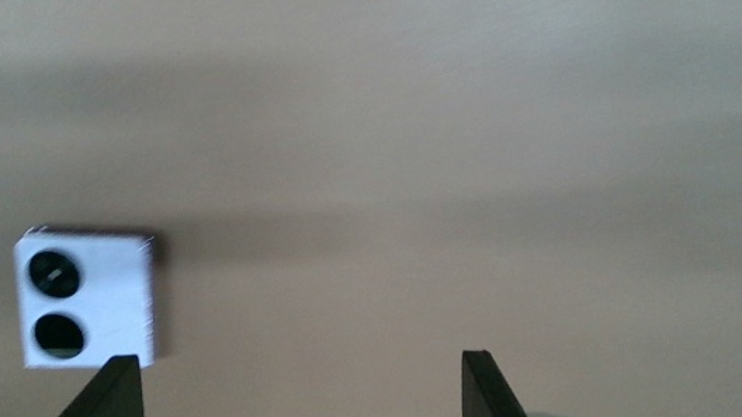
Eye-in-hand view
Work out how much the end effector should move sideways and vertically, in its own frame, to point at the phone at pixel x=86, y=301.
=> 13.5 centimetres to the left and 3.8 centimetres down
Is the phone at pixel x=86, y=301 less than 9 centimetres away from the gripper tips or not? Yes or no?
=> no
